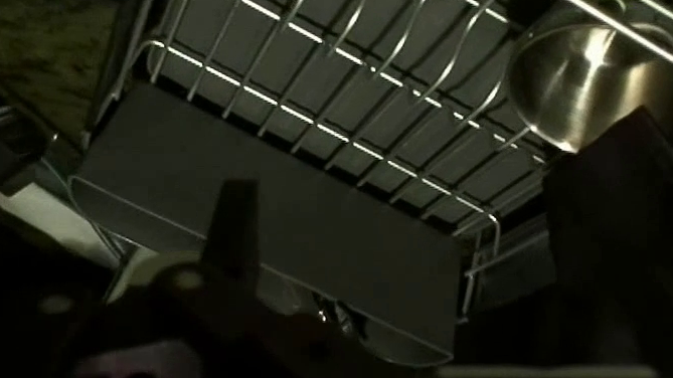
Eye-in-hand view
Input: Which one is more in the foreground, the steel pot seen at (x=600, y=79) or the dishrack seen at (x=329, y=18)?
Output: steel pot
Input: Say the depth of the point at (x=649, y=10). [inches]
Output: 13.8
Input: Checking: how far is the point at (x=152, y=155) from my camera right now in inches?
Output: 20.8
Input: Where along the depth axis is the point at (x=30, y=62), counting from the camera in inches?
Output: 27.1
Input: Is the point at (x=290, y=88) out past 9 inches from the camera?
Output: yes
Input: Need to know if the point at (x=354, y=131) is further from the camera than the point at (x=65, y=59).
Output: no
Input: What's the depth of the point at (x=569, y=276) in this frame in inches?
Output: 17.7
